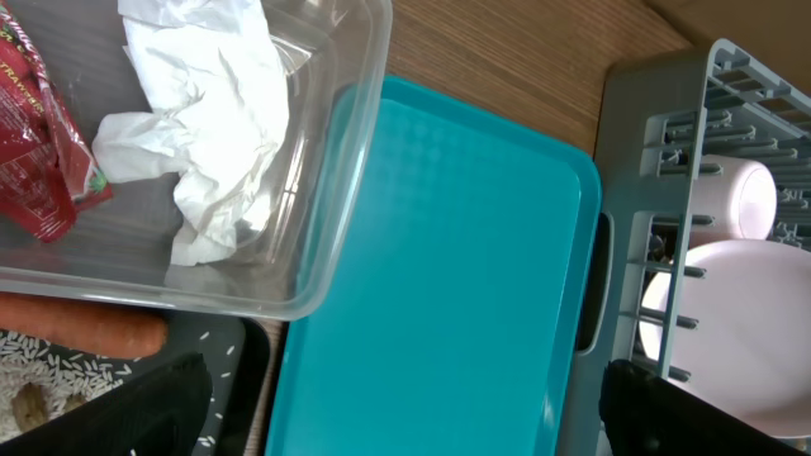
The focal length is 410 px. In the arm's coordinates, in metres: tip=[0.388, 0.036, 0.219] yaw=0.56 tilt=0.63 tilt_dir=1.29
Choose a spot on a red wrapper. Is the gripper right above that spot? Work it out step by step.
Red wrapper: at (52, 177)
Going straight down, the gripper lands at: (255, 260)
Error right in the image ≈ -0.106 m
Error up in the image ≈ 0.052 m
Image right, in the arm's axes = (cos(yaw), sin(yaw)) = (cos(0.56), sin(0.56)) = (0.847, 0.531)
Image up, in the arm's axes = (-sin(yaw), cos(yaw)) = (-0.531, 0.847)
Move = error right * image right + error up * image up = -0.106 * (0.847, 0.531) + 0.052 * (-0.531, 0.847) = (-0.117, -0.012) m
Target = tip + move = (0.388, 0.036) + (-0.117, -0.012) = (0.271, 0.024) m
Length of the move = sqrt((-0.117)^2 + (-0.012)^2) = 0.118 m
Lined up (within 0.02 m)? 0.118 >= 0.02, so no
